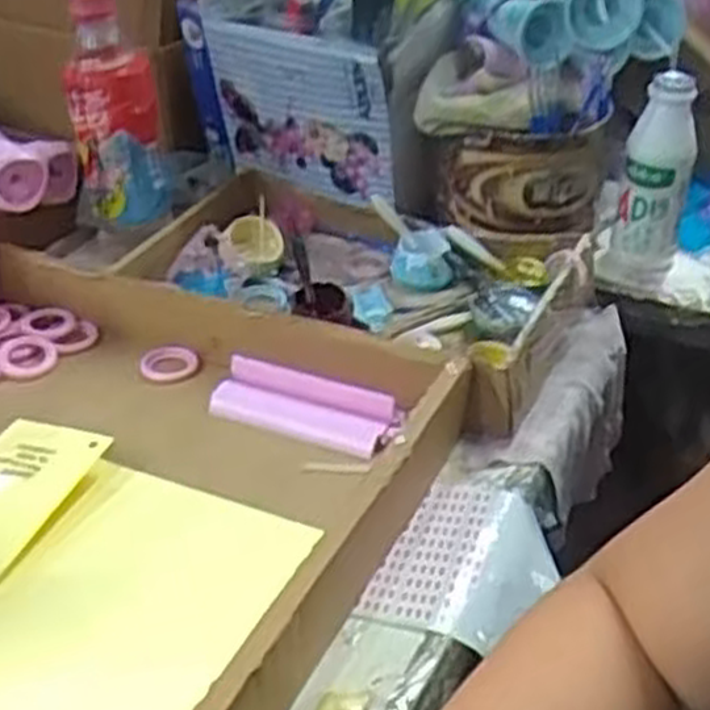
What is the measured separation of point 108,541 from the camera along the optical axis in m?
0.551

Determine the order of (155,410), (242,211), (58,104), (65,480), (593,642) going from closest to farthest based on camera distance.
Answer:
(593,642) → (65,480) → (155,410) → (242,211) → (58,104)

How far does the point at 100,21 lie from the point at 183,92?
4.00 inches

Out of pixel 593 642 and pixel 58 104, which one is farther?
pixel 58 104

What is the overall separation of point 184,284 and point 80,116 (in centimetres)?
13.7

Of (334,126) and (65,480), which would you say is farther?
(334,126)

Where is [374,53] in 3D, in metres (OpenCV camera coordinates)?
(0.013, -0.211, 0.727)

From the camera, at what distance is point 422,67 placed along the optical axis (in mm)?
775

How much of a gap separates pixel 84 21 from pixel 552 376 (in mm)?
404

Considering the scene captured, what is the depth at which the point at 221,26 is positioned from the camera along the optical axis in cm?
79.6

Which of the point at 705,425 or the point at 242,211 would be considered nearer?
the point at 242,211

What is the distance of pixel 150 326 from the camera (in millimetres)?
696

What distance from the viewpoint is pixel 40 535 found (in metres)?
0.549

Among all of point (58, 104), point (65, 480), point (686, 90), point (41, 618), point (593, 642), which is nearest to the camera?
point (593, 642)

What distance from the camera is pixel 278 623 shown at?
44.3 centimetres

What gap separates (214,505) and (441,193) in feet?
1.116

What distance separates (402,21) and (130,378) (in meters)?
0.311

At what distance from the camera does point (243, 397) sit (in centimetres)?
65.4

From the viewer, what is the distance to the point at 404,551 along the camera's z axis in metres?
0.556

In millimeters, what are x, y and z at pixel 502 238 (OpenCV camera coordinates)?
(111, -87, 774)

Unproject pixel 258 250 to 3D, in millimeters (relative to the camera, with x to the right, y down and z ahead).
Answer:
(-73, -79, 791)

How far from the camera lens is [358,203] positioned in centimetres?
82.6

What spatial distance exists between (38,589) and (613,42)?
51.0cm
